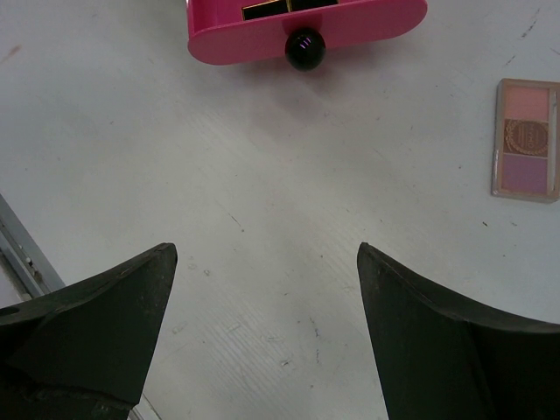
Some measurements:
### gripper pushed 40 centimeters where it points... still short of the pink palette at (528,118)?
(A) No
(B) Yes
A

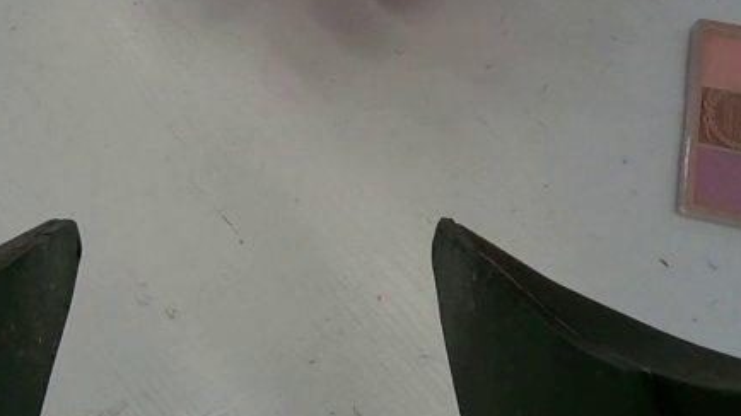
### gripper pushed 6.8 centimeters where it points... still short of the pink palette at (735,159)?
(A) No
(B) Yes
B

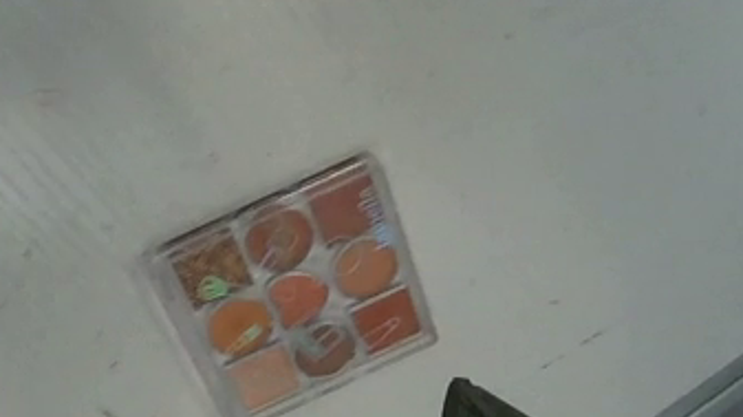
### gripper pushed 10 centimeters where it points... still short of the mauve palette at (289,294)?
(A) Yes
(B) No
B

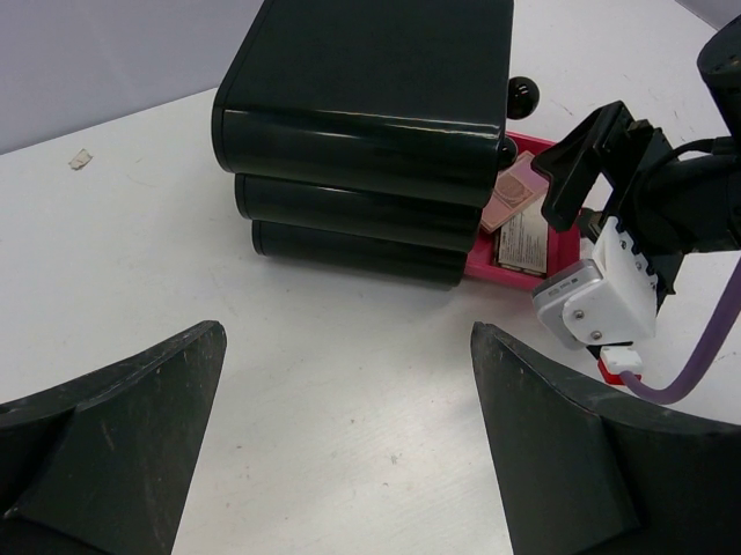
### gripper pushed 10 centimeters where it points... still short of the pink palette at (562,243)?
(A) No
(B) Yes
B

